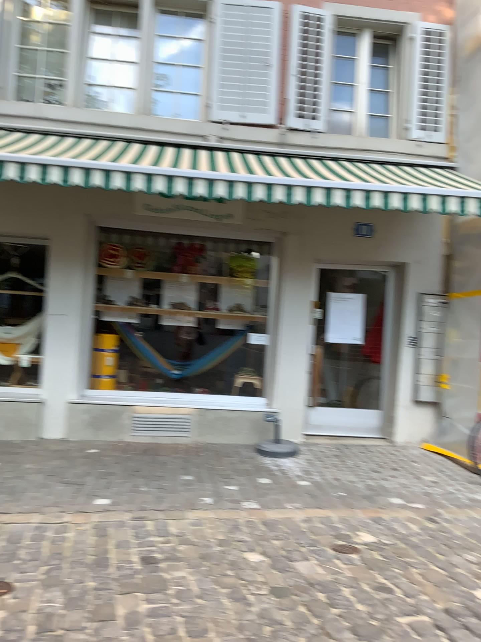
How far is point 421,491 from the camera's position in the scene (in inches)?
177

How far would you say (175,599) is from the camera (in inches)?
104

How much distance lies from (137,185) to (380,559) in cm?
332

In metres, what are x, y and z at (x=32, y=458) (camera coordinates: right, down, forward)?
(-1.92, 1.34, 4.95)

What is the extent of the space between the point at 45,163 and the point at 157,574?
3.27m

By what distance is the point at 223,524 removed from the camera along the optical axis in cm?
364

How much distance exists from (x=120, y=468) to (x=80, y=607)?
7.48 feet

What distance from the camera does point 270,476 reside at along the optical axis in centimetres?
480

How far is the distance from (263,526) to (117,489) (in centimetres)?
131

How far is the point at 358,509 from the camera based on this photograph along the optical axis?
4.04m

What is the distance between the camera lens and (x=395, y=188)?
472cm

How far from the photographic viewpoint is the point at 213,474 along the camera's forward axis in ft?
15.8

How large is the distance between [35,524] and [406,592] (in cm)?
236

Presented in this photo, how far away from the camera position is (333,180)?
15.6 feet

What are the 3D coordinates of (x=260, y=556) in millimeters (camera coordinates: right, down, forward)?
(124, 1432, 3158)

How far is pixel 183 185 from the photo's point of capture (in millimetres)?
4555

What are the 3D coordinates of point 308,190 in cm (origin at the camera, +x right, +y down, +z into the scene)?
(59, -106, 460)
